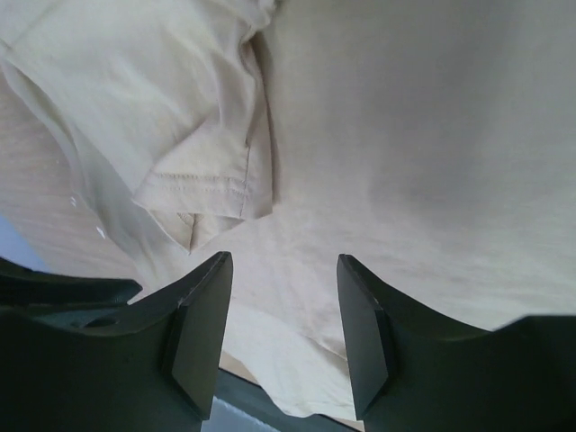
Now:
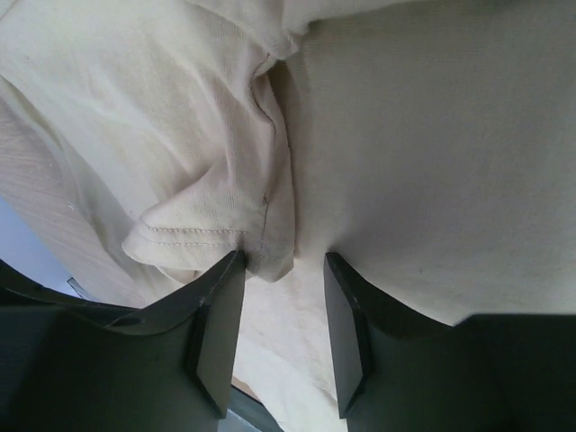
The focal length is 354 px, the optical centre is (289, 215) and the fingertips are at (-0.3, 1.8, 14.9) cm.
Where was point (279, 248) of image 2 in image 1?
[259, 187]
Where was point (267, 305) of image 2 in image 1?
[256, 260]
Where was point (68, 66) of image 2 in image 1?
[89, 58]
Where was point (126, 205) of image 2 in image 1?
[130, 182]
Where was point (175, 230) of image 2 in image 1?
[176, 176]
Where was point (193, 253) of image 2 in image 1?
[190, 196]
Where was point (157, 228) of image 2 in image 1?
[161, 174]
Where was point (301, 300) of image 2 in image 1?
[286, 246]
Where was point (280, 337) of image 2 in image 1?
[269, 291]
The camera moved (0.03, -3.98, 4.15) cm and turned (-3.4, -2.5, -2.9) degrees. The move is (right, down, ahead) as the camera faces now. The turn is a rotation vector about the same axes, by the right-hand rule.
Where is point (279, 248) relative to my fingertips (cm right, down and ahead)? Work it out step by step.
Match in image 1: (259, 187)
Lens distortion: small
Corrected for the turn = (259, 187) rotated by (3.4, 2.5, 2.9) degrees = (276, 165)
Shift in y = 165 - 248 = -83 px
Pixels from centre = 165 - 215 = -50 px
Depth = (focal length * move down - pixels from centre * move ahead) / shift = (354 * (-3.98) - (-50) * 4.15) / (-83) = (-1408.92 - (-207.5)) / (-83) = -1201.42 / (-83) = 14.5 cm
Right of the camera = (x - centre x) * depth / focal length = (279 - 289) * 14.5 / 354 = -0.4 cm
Down from the camera = (y - centre y) * depth / focal length = (248 - 215) * 14.5 / 354 = 1.4 cm
From the fingertips = (right, down, depth) - fingertips = (-0.4, 1.4, 14.5) - (-0.3, 1.8, 14.9) = (-0.1, -0.4, -0.4) cm
Between the fingers? yes
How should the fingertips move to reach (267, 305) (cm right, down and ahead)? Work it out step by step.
Match in image 1: (256, 260)
Lens distortion: small
Corrected for the turn = (256, 260) rotated by (3.4, 2.5, 2.9) degrees = (270, 237)
Shift in y = 237 - 305 = -68 px
Pixels from centre = 237 - 215 = 22 px
Depth = (focal length * move down - pixels from centre * move ahead) / shift = (354 * (-3.98) - 22 * 4.15) / (-68) = (-1408.92 - 91.3) / (-68) = -1500.22 / (-68) = 22.1 cm
Right of the camera = (x - centre x) * depth / focal length = (267 - 289) * 22.1 / 354 = -1.4 cm
Down from the camera = (y - centre y) * depth / focal length = (305 - 215) * 22.1 / 354 = 5.6 cm
From the fingertips = (right, down, depth) - fingertips = (-1.4, 5.6, 22.1) - (-0.3, 1.8, 14.9) = (-1.1, 3.8, 7.2) cm
Between the fingers? no
